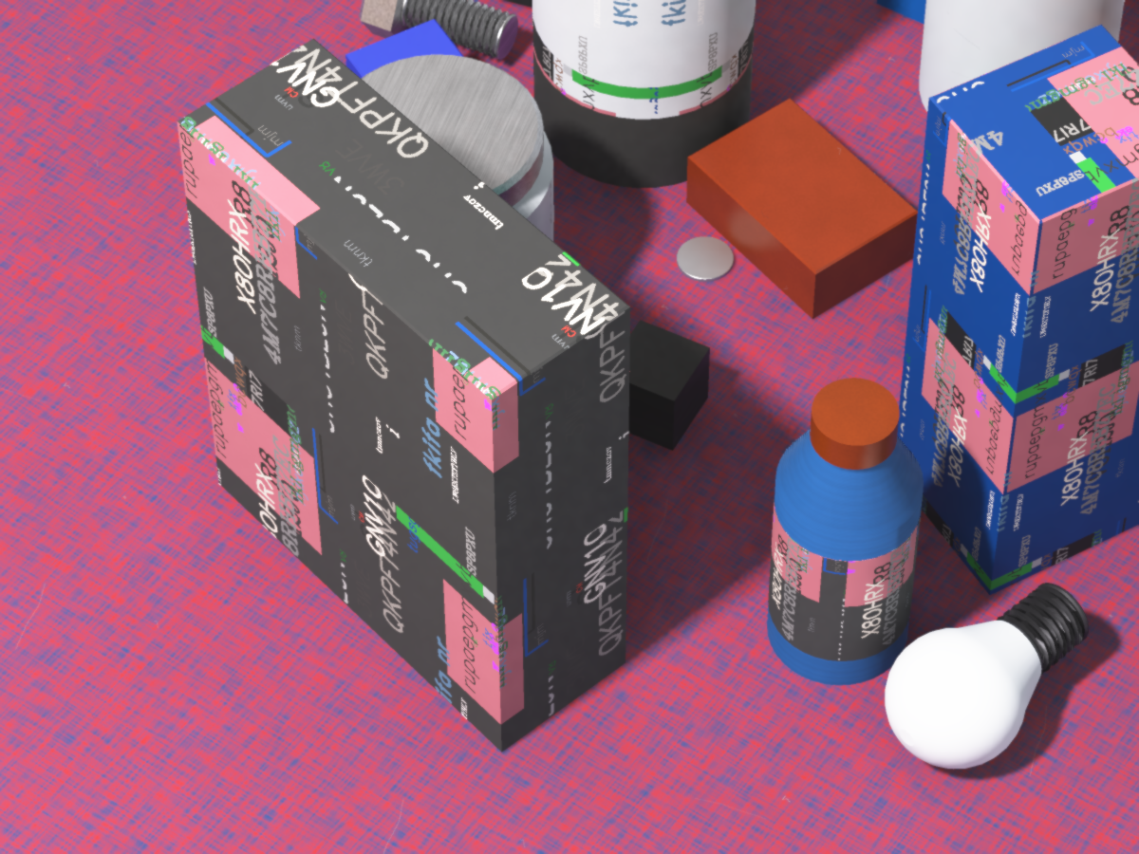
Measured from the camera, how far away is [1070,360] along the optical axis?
53.70 inches

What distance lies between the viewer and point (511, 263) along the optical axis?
1.29 meters

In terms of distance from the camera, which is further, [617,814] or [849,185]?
[849,185]

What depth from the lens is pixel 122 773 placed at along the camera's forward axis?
140.3 cm

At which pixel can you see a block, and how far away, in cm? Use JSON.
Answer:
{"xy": [665, 383], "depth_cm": 147.8}

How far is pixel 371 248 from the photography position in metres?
1.29

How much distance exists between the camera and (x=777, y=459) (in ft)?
4.90

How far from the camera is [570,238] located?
5.132 ft

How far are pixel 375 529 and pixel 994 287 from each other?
23.3cm

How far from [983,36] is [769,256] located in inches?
4.75

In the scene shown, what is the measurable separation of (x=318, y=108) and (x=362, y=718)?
228mm

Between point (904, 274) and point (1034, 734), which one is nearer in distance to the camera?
point (1034, 734)

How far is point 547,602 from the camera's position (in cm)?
136.3

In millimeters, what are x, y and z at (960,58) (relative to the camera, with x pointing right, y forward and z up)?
(154, 1563, 146)

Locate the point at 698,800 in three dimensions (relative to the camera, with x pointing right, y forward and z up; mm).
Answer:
(45, 1396, -132)

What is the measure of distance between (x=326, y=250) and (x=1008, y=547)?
29.4cm

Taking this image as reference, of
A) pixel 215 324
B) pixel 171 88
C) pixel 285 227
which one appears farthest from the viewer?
pixel 171 88

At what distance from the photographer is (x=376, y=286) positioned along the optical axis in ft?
4.21
